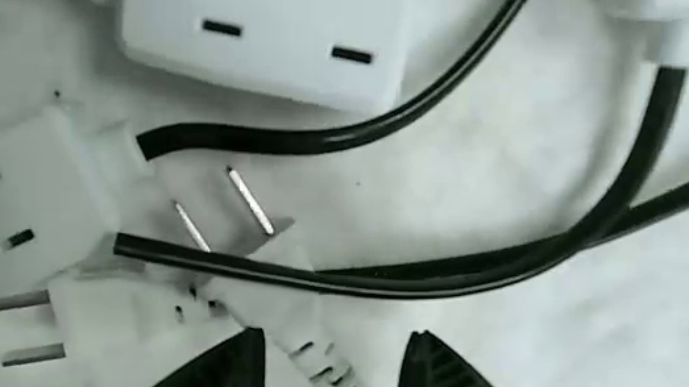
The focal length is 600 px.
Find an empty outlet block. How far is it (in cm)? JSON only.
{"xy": [266, 12], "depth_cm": 9.9}
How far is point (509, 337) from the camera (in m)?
0.139
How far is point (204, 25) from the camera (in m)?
0.100
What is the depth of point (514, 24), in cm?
11.8
